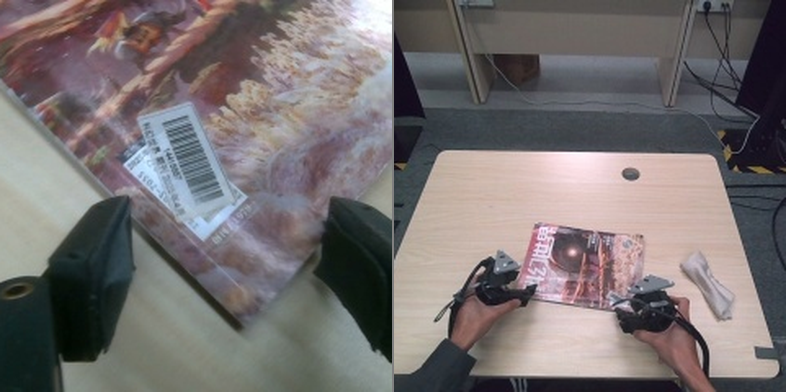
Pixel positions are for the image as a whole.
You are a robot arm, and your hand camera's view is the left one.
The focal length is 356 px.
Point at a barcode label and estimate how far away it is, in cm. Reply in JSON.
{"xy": [188, 159], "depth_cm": 11.5}
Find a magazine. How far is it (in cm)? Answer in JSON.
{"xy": [242, 107], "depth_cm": 12.4}
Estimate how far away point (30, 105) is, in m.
0.12
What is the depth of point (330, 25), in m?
0.14
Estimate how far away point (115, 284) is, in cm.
7.4
